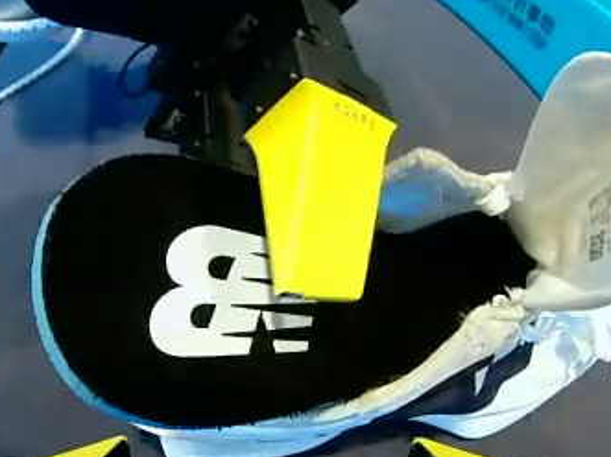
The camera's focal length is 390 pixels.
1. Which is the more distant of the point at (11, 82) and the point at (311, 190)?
Looking at the point at (11, 82) and the point at (311, 190), the one further back is the point at (11, 82).
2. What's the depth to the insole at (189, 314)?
The camera depth at the insole at (189, 314) is 2.7 in.
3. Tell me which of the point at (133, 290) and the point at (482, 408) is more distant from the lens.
Of the point at (133, 290) and the point at (482, 408), the more remote from the camera is the point at (482, 408).
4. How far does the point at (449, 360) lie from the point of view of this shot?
Measured from the camera, the point at (449, 360) is 3.6 in away.
